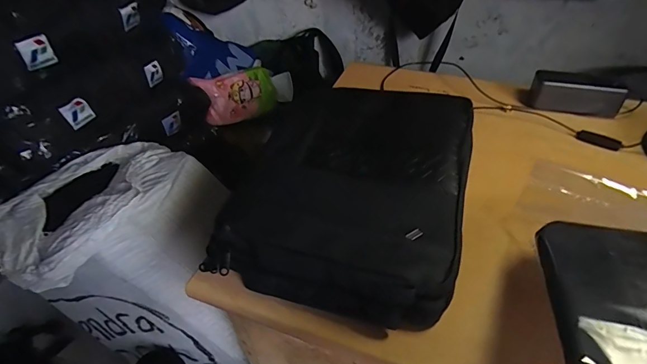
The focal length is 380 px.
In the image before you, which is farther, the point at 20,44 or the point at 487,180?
the point at 20,44

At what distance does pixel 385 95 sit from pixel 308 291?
0.389 meters

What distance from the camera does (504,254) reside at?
0.429 metres

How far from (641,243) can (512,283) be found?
121 millimetres

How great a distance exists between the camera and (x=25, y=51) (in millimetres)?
731

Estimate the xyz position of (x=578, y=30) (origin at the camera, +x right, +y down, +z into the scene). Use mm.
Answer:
(716, -424, 1067)

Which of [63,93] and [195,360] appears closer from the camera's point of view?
[195,360]

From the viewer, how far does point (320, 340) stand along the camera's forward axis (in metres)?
0.392

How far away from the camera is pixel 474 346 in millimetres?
359

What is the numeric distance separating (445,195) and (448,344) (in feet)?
0.553

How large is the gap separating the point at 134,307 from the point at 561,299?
0.649 m

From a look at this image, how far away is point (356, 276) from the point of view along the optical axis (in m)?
0.378

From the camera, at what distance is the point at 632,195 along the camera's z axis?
480mm

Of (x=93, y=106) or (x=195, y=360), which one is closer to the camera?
(x=195, y=360)

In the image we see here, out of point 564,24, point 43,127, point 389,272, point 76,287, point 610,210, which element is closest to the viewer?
point 389,272

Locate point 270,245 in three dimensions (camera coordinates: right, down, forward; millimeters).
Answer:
(-56, 67, 397)

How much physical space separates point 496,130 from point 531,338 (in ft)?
1.104

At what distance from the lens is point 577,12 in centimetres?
103.6

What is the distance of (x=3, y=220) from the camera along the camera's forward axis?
0.694m

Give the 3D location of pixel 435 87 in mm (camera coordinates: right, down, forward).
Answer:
(210, -177, 712)

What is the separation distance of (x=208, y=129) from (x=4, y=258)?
0.666 metres

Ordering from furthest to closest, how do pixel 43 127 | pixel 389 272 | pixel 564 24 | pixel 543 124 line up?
pixel 564 24 > pixel 43 127 > pixel 543 124 > pixel 389 272

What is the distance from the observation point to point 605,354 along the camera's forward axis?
260mm
